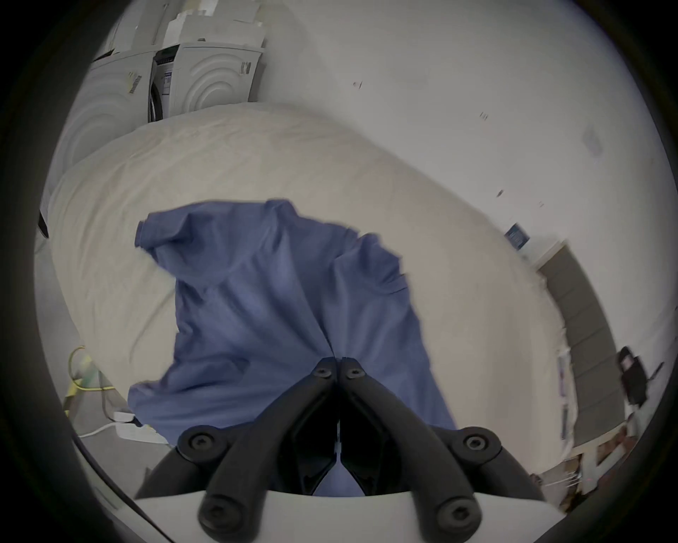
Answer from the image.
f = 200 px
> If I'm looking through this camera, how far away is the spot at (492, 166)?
78 cm
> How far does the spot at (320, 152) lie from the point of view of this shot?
54 cm
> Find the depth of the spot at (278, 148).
45 cm
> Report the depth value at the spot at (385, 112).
82 cm
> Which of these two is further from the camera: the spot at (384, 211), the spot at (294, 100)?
The spot at (294, 100)
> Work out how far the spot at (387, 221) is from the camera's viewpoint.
42 cm
